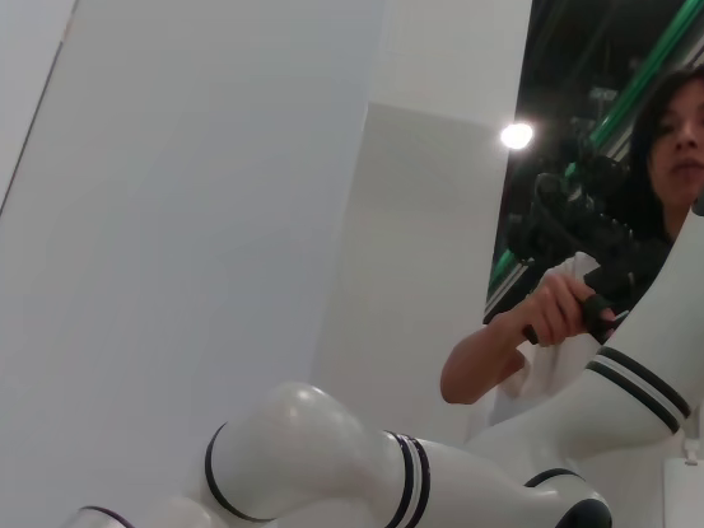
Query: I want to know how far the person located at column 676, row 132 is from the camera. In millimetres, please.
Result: 1144 millimetres.
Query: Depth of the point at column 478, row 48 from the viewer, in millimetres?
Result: 2207 millimetres.
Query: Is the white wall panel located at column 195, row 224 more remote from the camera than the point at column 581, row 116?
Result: No.
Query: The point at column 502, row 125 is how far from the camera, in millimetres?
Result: 2129 millimetres.
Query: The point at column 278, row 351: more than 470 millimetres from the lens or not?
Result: Yes.
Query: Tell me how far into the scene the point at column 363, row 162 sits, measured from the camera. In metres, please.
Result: 2.031 metres.
